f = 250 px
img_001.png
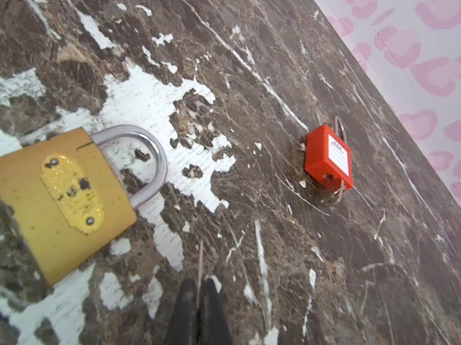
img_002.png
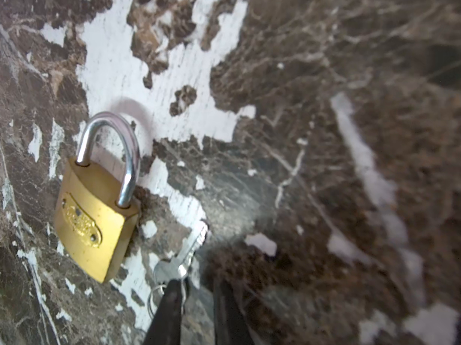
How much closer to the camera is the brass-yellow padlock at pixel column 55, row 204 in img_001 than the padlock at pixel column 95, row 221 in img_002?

2 centimeters

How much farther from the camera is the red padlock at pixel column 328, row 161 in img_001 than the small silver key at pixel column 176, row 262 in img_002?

10 centimeters

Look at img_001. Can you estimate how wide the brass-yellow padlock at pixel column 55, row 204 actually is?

Approx. 5 centimeters

